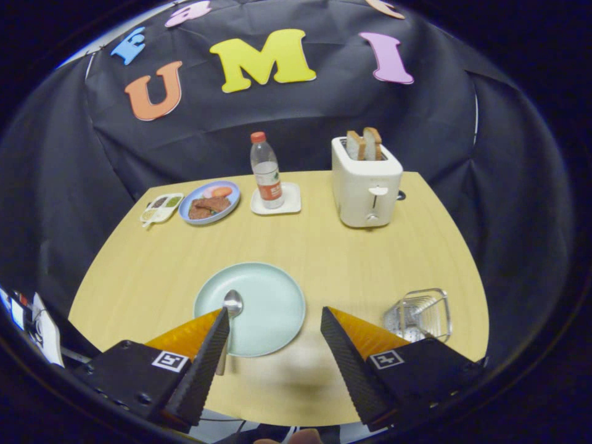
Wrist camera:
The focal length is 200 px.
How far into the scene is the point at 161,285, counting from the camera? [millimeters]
around 354 mm
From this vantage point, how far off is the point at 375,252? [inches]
around 16 in
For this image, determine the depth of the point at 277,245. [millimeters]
around 437 mm
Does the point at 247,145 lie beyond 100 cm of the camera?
no
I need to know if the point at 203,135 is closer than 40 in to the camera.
yes
